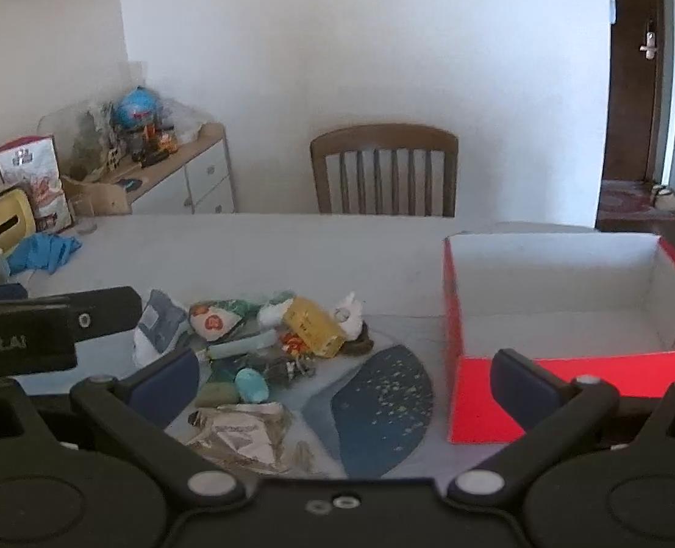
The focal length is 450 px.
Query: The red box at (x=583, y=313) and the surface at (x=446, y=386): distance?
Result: The straight-line distance between the red box at (x=583, y=313) and the surface at (x=446, y=386) is 22.1 cm.
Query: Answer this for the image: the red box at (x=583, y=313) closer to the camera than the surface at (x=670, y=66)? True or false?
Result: true
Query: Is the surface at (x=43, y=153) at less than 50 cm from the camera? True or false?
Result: false
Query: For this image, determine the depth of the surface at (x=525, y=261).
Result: Looking through the camera, the surface at (x=525, y=261) is about 50.6 cm away.
